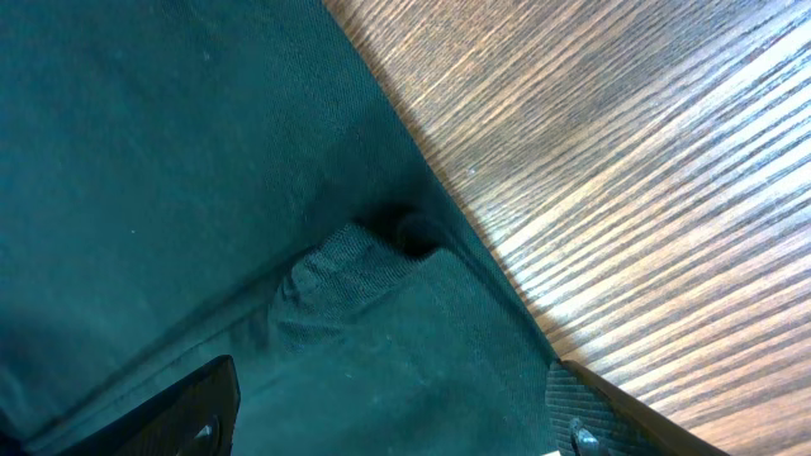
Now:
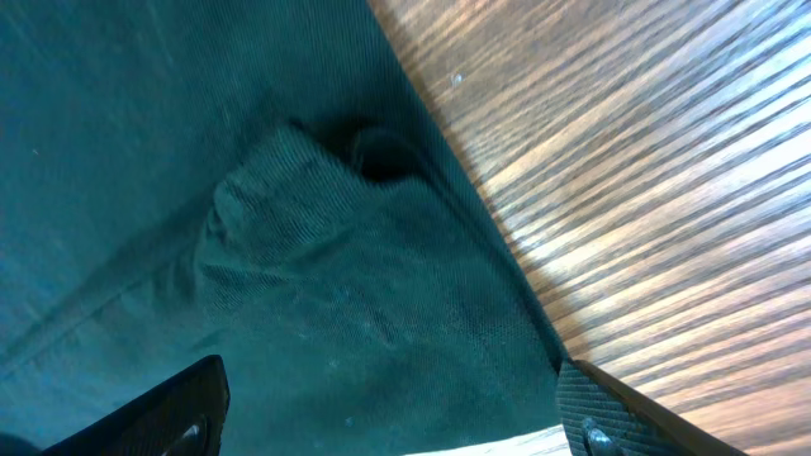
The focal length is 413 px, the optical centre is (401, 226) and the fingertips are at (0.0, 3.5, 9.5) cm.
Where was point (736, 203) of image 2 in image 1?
[695, 257]
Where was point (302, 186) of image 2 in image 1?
[362, 263]
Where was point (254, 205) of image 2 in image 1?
[325, 277]
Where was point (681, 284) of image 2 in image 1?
[661, 322]
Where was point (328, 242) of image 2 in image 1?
[377, 299]
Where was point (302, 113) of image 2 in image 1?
[352, 199]
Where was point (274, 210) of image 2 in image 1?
[340, 280]
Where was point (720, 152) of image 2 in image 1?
[677, 220]
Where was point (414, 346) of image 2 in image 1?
[445, 381]
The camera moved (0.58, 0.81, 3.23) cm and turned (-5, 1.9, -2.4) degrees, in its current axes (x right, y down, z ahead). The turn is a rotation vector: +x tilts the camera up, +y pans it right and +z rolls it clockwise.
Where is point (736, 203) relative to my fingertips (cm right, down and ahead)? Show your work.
In image 1: (695, 257)
Lens distortion: small
Corrected for the turn = (695, 257) rotated by (5, -1.9, 2.4) degrees = (673, 232)
Parallax in x = 673 - 736 = -63 px
Pixels from centre = 673 - 401 = 272 px
Depth = (focal length * move right - pixels from centre * move ahead) / parallax = (413 * 0.58 - 272 * 3.23) / (-63) = (239.54 - 878.56) / (-63) = -639.02 / (-63) = 10.1 cm
Right of the camera = (x - centre x) * depth / focal length = (736 - 401) * 10.1 / 413 = 8.2 cm
Down from the camera = (y - centre y) * depth / focal length = (203 - 226) * 10.1 / 413 = -0.6 cm
Offset = (right, down, depth) - fingertips = (8.2, -0.6, 10.1) - (0.0, 3.5, 9.5) = (8.2, -4.1, 0.6) cm
Is that point where the fingertips would close? no
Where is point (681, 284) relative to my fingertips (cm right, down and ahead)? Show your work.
In image 1: (661, 322)
Lens distortion: small
Corrected for the turn = (661, 322) rotated by (5, -1.9, 2.4) degrees = (635, 293)
Parallax in x = 635 - 681 = -46 px
Pixels from centre = 635 - 401 = 234 px
Depth = (focal length * move right - pixels from centre * move ahead) / parallax = (413 * 0.58 - 234 * 3.23) / (-46) = (239.54 - 755.82) / (-46) = -516.28 / (-46) = 11.2 cm
Right of the camera = (x - centre x) * depth / focal length = (681 - 401) * 11.2 / 413 = 7.6 cm
Down from the camera = (y - centre y) * depth / focal length = (284 - 226) * 11.2 / 413 = 1.6 cm
Offset = (right, down, depth) - fingertips = (7.6, 1.6, 11.2) - (0.0, 3.5, 9.5) = (7.6, -1.9, 1.7) cm
Is that point where the fingertips would close? no
